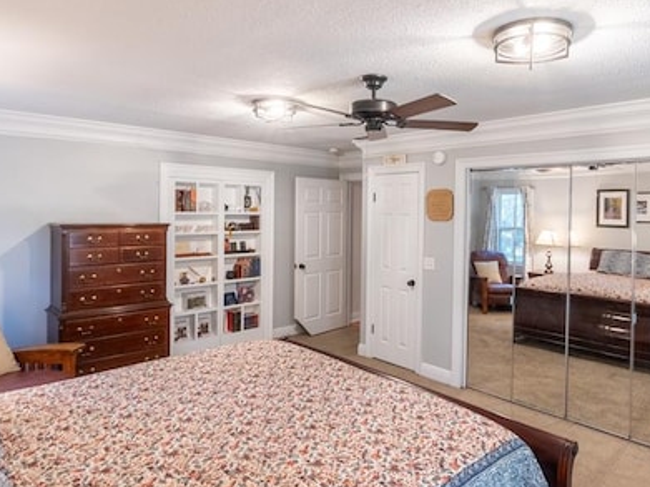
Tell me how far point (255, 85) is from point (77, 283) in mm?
2246

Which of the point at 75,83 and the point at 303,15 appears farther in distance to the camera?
the point at 75,83

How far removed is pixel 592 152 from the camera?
10.8 ft

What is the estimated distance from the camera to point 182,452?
5.85 ft

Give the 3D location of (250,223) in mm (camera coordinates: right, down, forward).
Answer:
(-849, -247, 5554)

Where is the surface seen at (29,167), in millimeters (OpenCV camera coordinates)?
(-2394, -639, 4032)

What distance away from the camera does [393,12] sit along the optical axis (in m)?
1.72

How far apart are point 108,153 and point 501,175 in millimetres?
3526

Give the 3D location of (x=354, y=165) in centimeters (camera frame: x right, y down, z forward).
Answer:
(40, -102, 599)

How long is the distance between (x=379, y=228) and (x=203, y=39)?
3.14 metres

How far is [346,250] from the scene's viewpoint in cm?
635

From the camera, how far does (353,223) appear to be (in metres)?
6.46

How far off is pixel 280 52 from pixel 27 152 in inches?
112

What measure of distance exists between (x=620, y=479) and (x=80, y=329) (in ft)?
12.9

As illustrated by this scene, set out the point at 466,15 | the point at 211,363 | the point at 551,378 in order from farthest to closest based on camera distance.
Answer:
the point at 551,378
the point at 211,363
the point at 466,15

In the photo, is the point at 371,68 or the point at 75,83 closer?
the point at 371,68

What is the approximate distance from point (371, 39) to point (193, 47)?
83cm

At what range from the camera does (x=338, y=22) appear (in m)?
1.83

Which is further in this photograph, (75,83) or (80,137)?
(80,137)

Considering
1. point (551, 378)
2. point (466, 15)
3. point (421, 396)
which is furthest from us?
point (551, 378)

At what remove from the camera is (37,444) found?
6.21 ft

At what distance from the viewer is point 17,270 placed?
159 inches

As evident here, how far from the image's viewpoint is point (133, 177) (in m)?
4.59
